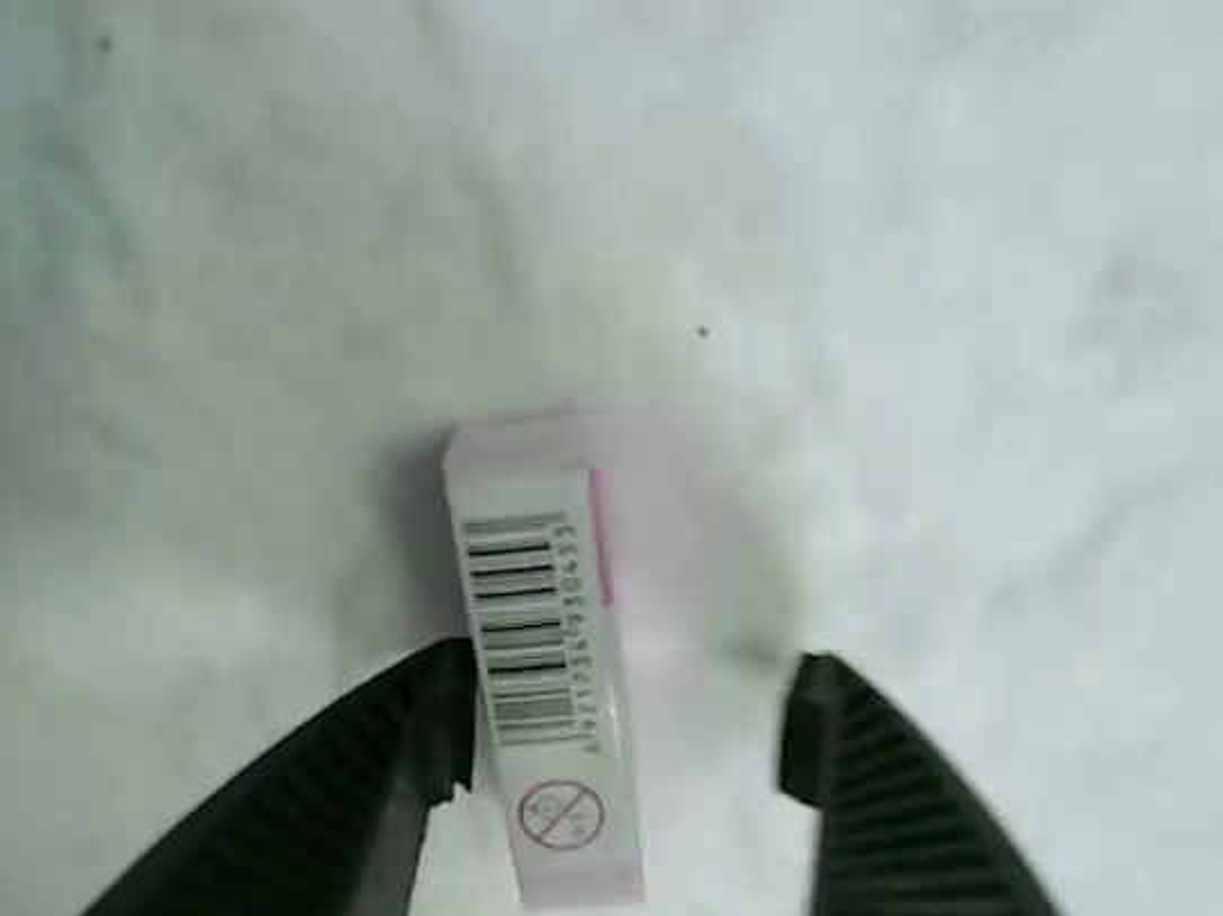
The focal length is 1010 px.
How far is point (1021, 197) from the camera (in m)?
0.111
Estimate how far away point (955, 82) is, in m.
0.106
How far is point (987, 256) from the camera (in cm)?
11.4
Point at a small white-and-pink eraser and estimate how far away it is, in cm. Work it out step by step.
Pixel: (542, 657)
Edge pixels: (479, 673), (620, 654)
Apparent span = √((620 - 479)² + (673 - 654)²) = 142 px
True span ≈ 1.7 cm
Depth = focal length · true span / apparent span = 1010 · 1.7 / 142 = 12.1 cm
